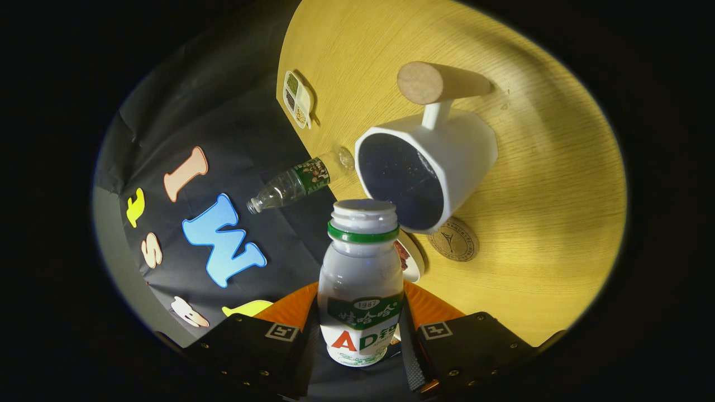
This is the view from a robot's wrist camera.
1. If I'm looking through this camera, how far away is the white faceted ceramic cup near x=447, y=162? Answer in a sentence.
The white faceted ceramic cup near x=447, y=162 sits about 7 cm away.
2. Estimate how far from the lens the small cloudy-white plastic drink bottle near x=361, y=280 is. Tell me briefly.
Depth: 9 cm.
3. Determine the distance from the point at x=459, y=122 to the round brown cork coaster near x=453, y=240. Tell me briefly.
Roughly 19 cm in a straight line.
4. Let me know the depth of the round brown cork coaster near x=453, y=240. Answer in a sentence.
It's about 23 cm away.
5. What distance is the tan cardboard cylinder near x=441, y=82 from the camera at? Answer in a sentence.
The camera is 4 cm from the tan cardboard cylinder near x=441, y=82.
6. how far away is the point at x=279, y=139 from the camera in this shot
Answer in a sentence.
I'd say 67 cm.
